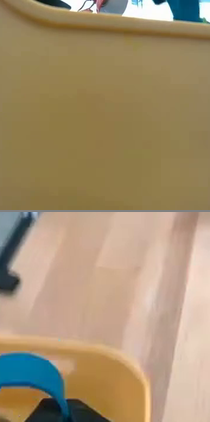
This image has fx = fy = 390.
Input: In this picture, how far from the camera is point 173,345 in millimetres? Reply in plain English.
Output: Looks like 355 mm.
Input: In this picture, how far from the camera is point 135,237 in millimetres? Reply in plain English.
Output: Looks like 449 mm.
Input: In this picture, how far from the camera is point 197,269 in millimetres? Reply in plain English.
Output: Looks like 420 mm.
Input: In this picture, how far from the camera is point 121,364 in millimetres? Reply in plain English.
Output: Looks like 246 mm.
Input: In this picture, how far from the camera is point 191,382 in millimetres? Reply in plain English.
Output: Looks like 332 mm.
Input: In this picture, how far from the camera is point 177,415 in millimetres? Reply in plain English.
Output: Looks like 311 mm.
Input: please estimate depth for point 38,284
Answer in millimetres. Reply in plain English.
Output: I'd say 393 mm.
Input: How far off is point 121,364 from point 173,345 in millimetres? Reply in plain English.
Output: I'd say 120 mm.
